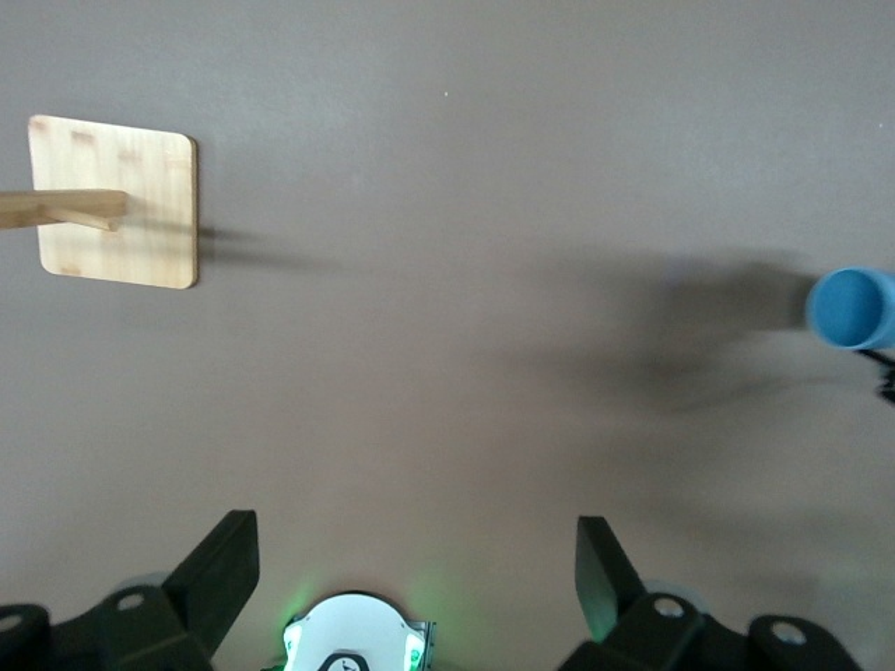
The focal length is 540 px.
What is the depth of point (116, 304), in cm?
59.2
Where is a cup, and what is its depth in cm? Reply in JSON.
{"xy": [853, 308], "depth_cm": 55.7}
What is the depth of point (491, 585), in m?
0.711
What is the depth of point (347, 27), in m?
0.521
